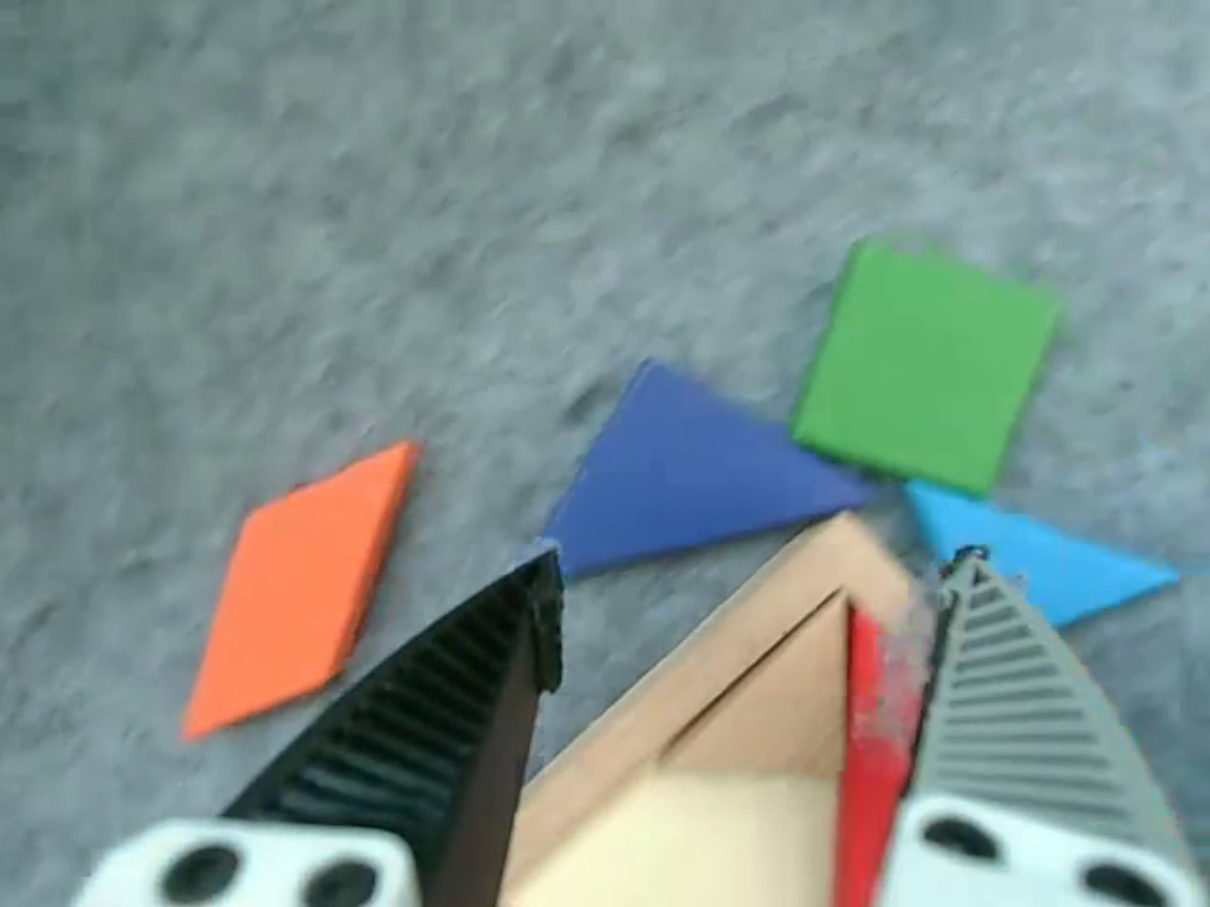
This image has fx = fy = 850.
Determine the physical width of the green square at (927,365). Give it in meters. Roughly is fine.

0.03m

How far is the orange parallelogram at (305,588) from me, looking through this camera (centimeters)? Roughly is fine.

16cm

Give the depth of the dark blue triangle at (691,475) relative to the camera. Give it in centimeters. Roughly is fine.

15cm

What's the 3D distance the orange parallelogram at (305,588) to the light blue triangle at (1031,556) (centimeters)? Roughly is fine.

13cm

